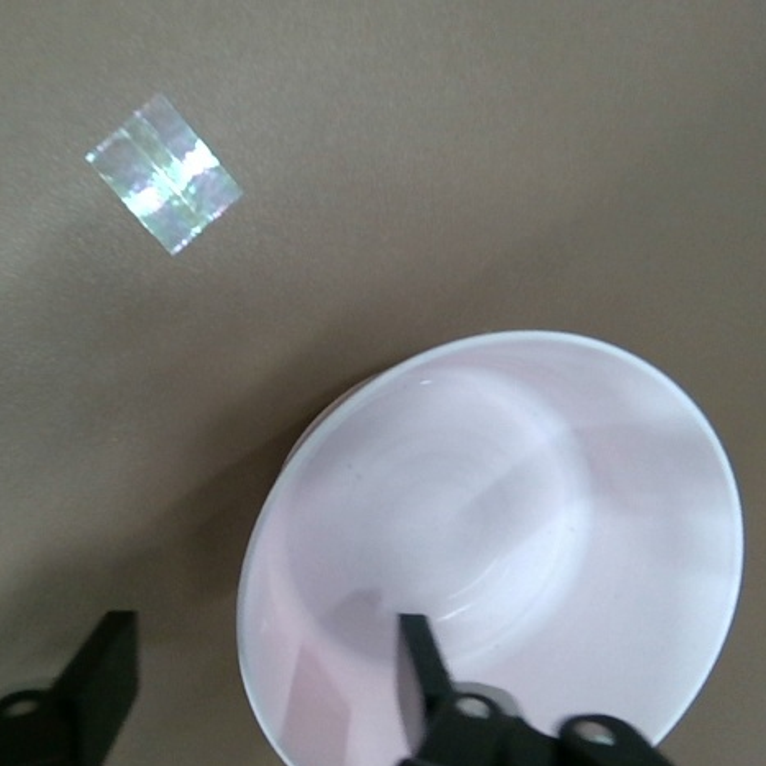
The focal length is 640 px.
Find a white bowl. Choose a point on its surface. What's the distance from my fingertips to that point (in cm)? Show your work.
Where the fingertips would meet: pixel (267, 641), depth ≈ 16.4 cm
White bowl: pixel (522, 487), depth ≈ 18.6 cm
Ahead = object depth - fingertip depth = 18.6 - 16.4 = 2.2 cm
Right of the fingertips ≈ 7.4 cm
Down from the fingertips ≈ -3.7 cm
Distance = √(ahead² + right² + down²) = √(2.2² + 7.4² + (-3.7)²) = 8.6 cm
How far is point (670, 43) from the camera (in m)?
0.171
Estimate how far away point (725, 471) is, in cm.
15.5
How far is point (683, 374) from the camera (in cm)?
19.2
